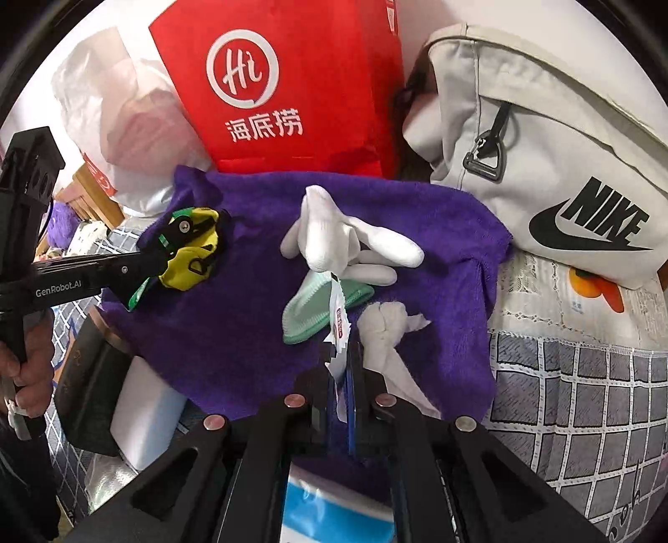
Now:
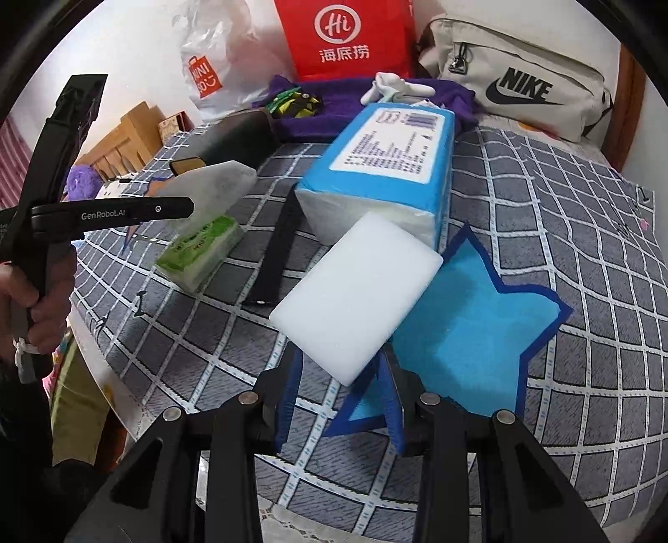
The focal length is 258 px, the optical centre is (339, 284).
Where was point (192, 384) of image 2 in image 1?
out of view
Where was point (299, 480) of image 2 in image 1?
out of view
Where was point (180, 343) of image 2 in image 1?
out of view
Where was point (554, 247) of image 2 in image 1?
out of view
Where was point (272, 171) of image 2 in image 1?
hidden
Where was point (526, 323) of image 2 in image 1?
out of view
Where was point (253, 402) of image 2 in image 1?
on the gripper
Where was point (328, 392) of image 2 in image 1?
out of view
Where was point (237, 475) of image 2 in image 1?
on the gripper
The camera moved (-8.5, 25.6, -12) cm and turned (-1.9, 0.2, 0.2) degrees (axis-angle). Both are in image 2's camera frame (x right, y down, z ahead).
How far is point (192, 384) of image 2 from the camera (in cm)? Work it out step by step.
Same point in image 1: out of view, so can't triangulate
Depth by eye: about 15.0 cm
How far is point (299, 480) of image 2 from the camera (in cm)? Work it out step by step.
Same point in image 1: out of view, so can't triangulate
Depth by eye: about 10.7 cm
